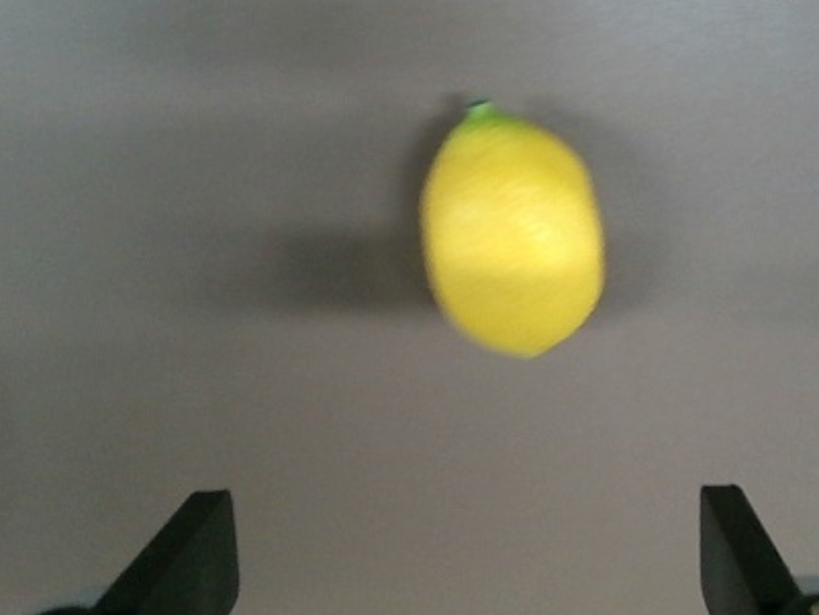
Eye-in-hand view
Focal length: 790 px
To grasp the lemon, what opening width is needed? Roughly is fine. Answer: 7 cm
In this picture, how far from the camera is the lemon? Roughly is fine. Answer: 26 cm
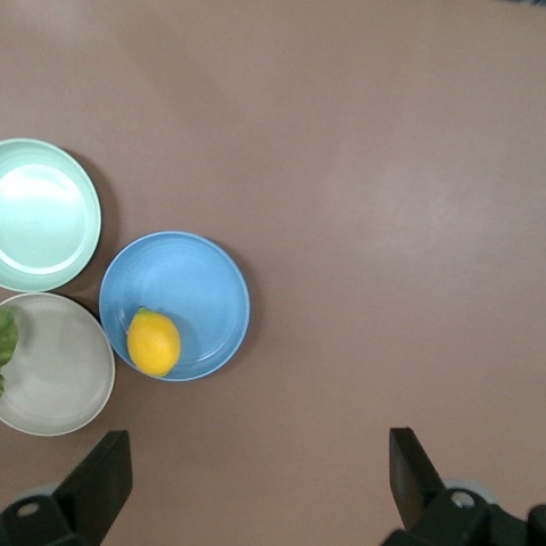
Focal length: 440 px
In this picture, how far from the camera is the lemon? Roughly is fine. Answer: 53 cm
